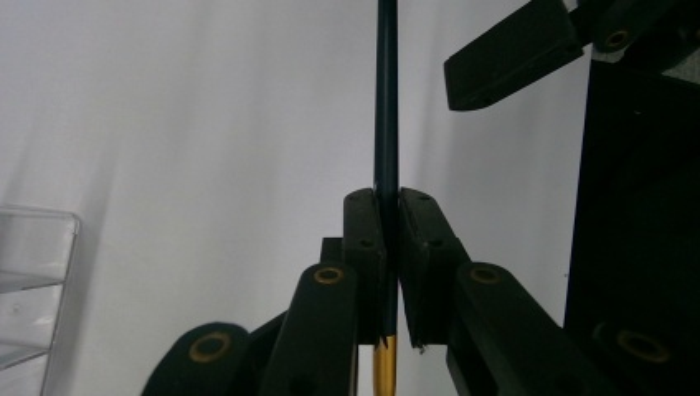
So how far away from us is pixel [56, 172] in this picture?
231 mm.
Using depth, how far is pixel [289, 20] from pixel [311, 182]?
109 mm.
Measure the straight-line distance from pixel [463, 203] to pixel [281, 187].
112 mm.
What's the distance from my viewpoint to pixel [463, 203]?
219 mm.
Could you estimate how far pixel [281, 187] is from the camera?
224 mm.
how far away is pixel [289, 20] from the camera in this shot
236 mm.
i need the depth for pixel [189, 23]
239 mm.
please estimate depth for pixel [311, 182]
224 mm.
